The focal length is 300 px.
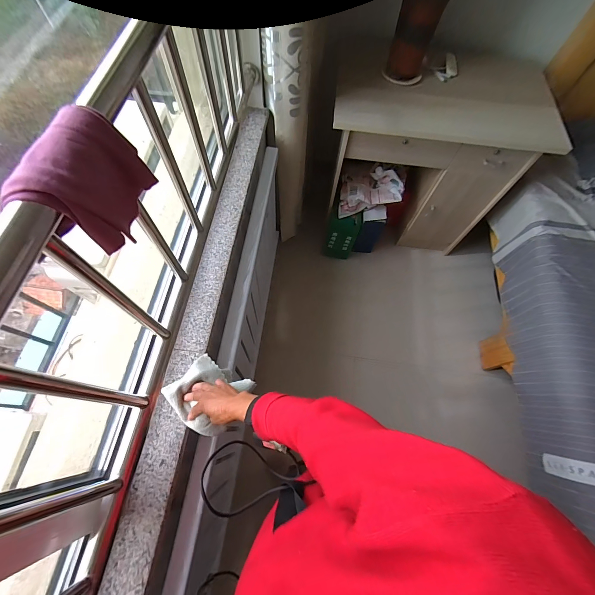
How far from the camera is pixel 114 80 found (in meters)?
0.349

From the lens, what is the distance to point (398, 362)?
139.2 centimetres

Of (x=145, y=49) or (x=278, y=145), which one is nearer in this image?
(x=145, y=49)

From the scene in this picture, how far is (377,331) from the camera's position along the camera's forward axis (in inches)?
56.47

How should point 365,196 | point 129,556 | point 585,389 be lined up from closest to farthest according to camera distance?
point 129,556, point 585,389, point 365,196

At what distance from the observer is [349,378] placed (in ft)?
4.593

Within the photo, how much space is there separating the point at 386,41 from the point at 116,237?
1186 millimetres

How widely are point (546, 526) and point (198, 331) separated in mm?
682

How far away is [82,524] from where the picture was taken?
1.670 ft

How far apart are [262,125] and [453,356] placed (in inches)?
52.07

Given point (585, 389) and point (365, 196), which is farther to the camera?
point (365, 196)

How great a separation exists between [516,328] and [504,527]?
1.245 metres

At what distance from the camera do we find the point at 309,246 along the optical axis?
171.9cm

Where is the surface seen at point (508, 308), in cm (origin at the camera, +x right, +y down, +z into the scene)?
(87.9, 4.4, 124.2)

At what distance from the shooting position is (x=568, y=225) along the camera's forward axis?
3.813ft

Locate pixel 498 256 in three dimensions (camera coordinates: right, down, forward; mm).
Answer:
(913, -184, 1352)

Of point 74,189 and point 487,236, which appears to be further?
point 487,236

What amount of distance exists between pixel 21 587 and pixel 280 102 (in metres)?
1.290

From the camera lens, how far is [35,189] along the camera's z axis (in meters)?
0.265

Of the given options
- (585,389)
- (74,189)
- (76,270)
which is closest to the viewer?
(74,189)

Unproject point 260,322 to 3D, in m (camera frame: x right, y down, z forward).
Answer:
(-0.159, 0.106, 1.266)

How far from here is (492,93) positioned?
41.01 inches

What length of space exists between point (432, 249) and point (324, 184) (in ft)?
2.231
